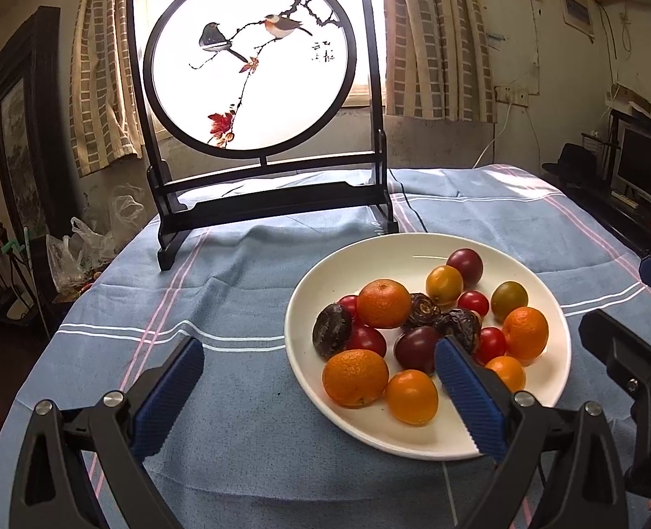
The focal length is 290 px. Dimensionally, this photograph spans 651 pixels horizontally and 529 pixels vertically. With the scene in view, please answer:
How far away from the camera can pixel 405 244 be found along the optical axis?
0.321m

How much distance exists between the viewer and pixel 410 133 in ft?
3.285

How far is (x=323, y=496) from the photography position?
0.440ft

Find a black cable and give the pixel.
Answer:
(417,215)

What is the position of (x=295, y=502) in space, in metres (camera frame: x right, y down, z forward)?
(-0.017, 0.148, 0.131)

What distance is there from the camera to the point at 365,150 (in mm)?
1042

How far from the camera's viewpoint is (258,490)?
0.138 meters

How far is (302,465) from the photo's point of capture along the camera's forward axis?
154mm

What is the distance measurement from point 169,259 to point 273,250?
0.162 m

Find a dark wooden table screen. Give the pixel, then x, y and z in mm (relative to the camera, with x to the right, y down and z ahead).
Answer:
(248,61), at (-101, -271, 302)

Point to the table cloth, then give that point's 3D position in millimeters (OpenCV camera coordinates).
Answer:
(239, 316), at (-89, 55, 284)

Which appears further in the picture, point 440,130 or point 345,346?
point 440,130

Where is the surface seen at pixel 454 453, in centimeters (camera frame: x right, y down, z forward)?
(7.3, 10.6, 12.2)

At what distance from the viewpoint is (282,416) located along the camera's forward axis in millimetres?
187

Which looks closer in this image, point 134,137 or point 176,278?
point 176,278

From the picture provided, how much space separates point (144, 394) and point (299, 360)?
0.135 meters

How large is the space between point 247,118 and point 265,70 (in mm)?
73

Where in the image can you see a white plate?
[550, 400]

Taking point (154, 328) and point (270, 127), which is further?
point (270, 127)

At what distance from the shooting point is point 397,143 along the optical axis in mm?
1026

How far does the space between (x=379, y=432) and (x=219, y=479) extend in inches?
4.43
